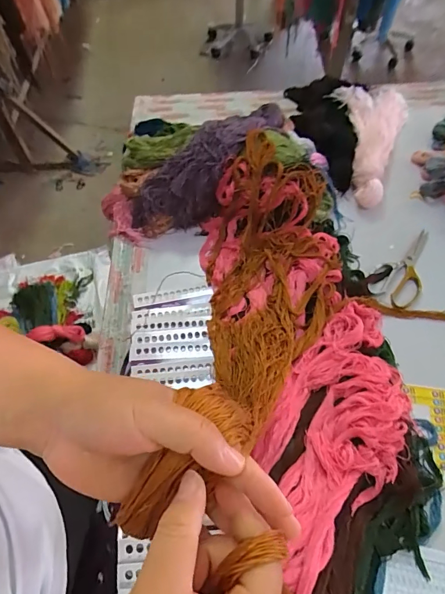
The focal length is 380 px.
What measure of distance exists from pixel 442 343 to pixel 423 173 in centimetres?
44.5

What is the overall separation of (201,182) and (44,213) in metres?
1.128

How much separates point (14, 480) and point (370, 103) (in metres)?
1.112

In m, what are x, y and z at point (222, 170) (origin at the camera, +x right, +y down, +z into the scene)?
(0.001, -0.269, 0.810)

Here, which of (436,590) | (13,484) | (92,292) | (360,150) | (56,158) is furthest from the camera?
(56,158)

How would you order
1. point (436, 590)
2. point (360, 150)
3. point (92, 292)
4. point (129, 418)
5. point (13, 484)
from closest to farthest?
point (129, 418)
point (13, 484)
point (436, 590)
point (360, 150)
point (92, 292)

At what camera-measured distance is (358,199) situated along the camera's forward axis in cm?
89.1

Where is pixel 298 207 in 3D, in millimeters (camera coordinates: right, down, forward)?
(156, -183, 786)

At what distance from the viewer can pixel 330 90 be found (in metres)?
1.061

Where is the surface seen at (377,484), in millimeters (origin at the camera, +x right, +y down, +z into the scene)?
(233, 282, 575)

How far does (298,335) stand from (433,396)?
10.00 inches

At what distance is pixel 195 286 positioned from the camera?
808mm

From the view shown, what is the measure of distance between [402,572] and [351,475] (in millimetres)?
152

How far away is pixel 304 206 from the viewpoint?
2.569 feet

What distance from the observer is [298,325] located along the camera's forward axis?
71.1 centimetres

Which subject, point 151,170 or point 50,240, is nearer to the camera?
point 151,170

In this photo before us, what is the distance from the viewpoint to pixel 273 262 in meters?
0.783

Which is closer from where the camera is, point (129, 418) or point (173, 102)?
point (129, 418)

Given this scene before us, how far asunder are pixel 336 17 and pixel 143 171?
125.3 centimetres

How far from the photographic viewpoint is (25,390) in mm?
227

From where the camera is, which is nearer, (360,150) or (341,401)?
(341,401)

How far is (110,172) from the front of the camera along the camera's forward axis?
1.820m

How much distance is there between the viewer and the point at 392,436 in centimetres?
58.9
